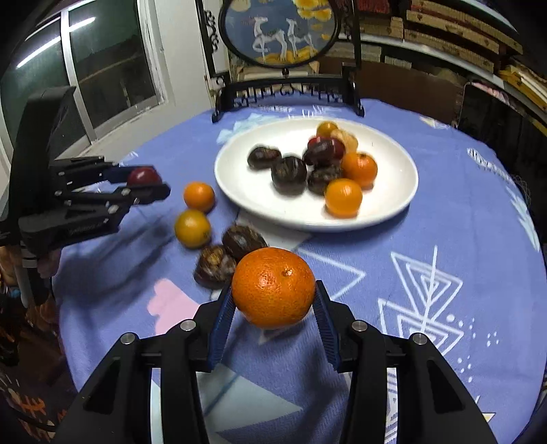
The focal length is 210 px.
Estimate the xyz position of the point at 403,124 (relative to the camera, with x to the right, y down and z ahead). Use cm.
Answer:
(31.8, -26.7, 39.7)

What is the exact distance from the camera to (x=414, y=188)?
18.2 centimetres

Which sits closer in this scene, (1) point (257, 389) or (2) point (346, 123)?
(1) point (257, 389)

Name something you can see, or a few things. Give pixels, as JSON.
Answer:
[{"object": "white plate", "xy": [392, 204]}]

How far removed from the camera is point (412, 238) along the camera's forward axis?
181mm

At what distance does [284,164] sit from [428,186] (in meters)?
0.205

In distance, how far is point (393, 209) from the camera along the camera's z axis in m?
0.166

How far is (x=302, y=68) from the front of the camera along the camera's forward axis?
38.59 inches

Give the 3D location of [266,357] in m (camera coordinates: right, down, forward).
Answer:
(-0.006, 0.087, 0.128)

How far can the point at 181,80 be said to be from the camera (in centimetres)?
102.5

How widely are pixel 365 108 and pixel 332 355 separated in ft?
1.992

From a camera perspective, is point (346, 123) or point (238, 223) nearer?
point (238, 223)

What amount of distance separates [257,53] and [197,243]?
1.672 ft

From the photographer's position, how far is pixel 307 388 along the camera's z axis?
0.110 meters

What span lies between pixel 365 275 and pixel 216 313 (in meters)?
0.129

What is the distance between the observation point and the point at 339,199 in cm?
18.4

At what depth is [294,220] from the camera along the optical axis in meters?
0.168

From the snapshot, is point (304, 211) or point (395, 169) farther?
point (395, 169)
